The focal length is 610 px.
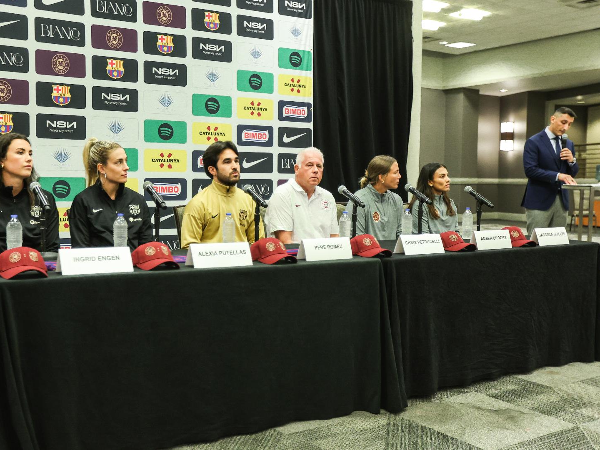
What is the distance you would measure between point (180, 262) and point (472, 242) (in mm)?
1251

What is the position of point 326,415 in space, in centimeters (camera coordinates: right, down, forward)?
(10, 68, 218)

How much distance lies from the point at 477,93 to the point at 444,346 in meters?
11.0

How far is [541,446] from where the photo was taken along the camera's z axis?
202cm

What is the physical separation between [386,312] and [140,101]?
2.91m

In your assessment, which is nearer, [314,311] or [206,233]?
[314,311]

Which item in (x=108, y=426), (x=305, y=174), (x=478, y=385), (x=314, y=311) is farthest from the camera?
(x=305, y=174)

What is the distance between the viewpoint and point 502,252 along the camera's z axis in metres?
2.65

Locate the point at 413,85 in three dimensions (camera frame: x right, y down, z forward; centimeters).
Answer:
(116, -142, 627)

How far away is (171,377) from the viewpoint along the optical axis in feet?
6.16

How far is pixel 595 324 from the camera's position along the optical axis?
303 cm

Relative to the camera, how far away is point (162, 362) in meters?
1.86

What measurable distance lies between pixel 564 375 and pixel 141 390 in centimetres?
195

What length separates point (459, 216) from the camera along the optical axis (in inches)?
489

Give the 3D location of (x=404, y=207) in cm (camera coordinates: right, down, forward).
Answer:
(68, -11, 399)

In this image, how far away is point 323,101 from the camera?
18.2 feet

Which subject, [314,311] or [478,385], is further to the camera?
[478,385]

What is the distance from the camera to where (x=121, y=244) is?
7.96ft

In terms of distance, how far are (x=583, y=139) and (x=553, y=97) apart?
5.85 feet

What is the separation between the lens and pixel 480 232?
2643 mm

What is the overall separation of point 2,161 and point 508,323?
2.28m

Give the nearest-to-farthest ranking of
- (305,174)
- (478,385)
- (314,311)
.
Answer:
(314,311), (478,385), (305,174)
